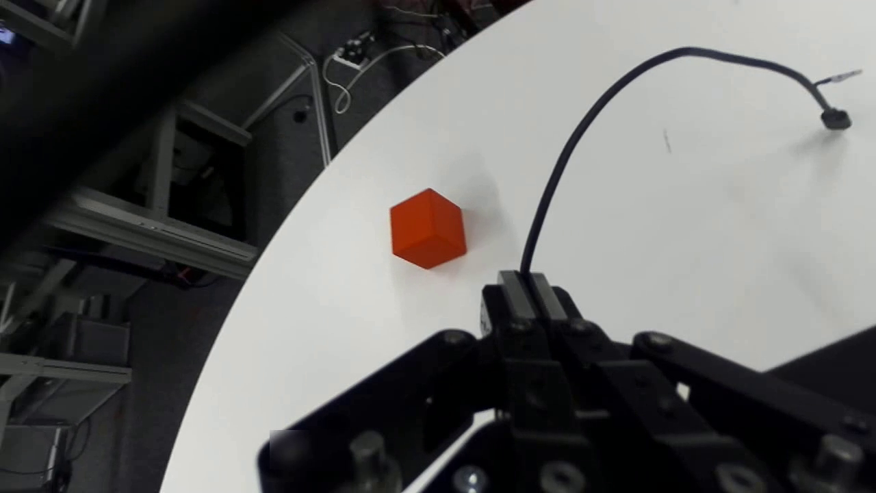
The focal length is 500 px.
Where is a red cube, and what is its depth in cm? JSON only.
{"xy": [428, 229], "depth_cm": 44.6}
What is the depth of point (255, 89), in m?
3.354
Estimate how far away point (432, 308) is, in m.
0.476
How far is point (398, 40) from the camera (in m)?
2.316
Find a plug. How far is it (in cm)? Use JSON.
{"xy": [835, 119], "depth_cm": 30.8}
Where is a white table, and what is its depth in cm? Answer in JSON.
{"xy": [308, 309], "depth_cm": 62.0}
